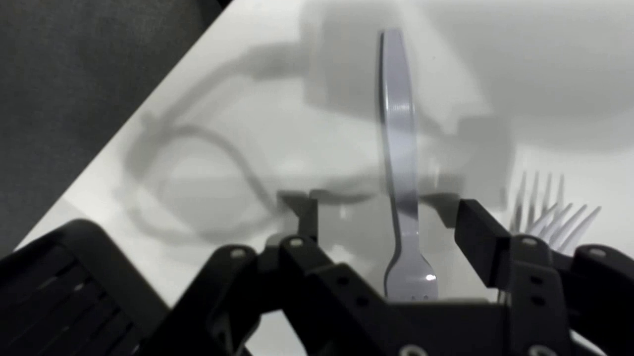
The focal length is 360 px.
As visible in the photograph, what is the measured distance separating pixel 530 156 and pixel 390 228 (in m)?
0.07

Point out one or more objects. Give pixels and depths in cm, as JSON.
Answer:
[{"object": "grey fork", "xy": [402, 148], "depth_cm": 16.3}]

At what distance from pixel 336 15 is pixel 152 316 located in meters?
0.18

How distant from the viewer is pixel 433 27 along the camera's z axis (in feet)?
0.49

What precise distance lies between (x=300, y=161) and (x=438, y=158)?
0.06m

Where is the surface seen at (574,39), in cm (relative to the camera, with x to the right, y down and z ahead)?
(10.2, -5.6, 14.5)

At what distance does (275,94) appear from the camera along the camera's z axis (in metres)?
0.16

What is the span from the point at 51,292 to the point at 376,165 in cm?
15.5

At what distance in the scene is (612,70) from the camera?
147mm

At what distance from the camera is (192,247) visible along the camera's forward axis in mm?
194

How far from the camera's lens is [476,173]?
166mm

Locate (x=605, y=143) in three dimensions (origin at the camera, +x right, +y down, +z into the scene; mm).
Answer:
(122, -15, 156)

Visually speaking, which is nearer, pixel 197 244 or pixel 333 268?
pixel 333 268

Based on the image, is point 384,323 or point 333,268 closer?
point 384,323

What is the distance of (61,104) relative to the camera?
1.511ft

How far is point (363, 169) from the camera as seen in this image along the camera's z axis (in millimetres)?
171

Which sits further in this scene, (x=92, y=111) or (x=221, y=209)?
(x=92, y=111)

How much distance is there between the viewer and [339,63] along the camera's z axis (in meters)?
0.16
